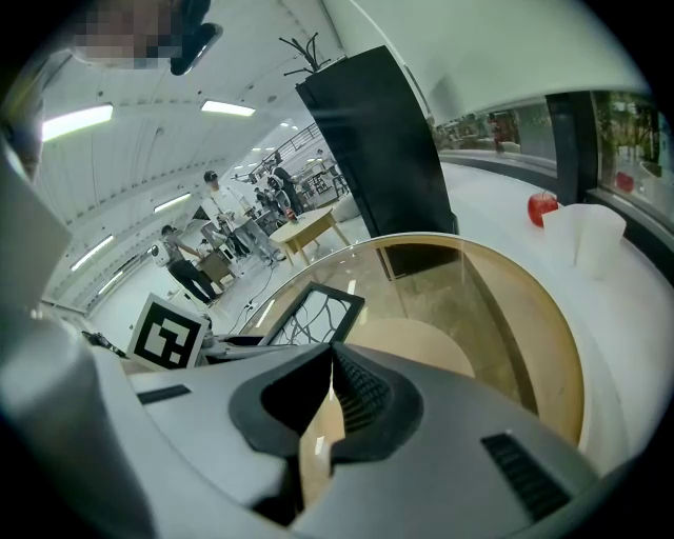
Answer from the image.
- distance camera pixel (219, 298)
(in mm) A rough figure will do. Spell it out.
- Two thousand six hundred thirty-five millimetres.
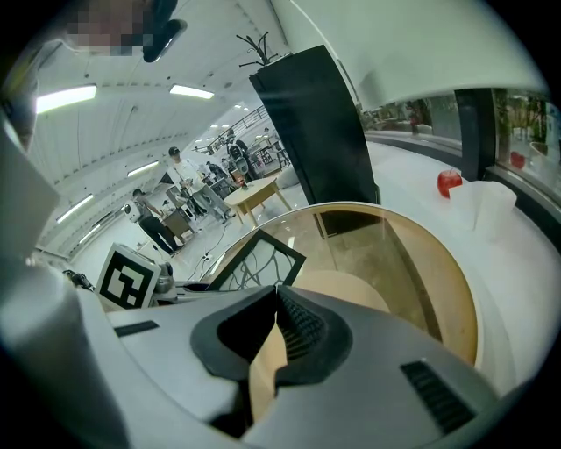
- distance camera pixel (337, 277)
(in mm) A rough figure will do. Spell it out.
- Four hundred fifty-six millimetres.
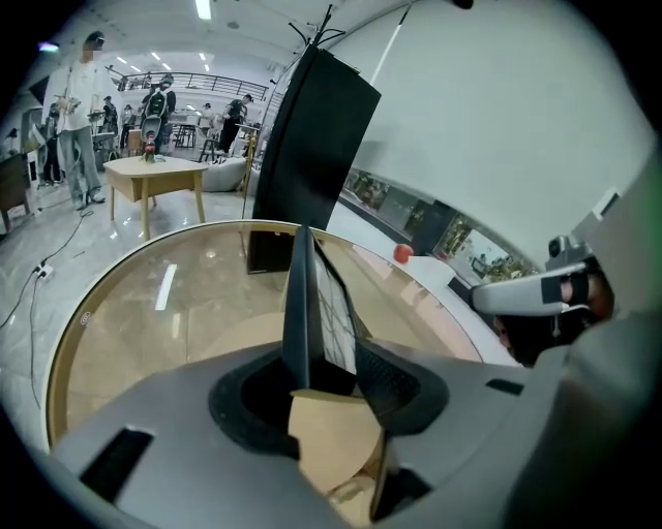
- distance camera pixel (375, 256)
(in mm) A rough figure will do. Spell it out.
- Four hundred seventeen millimetres.
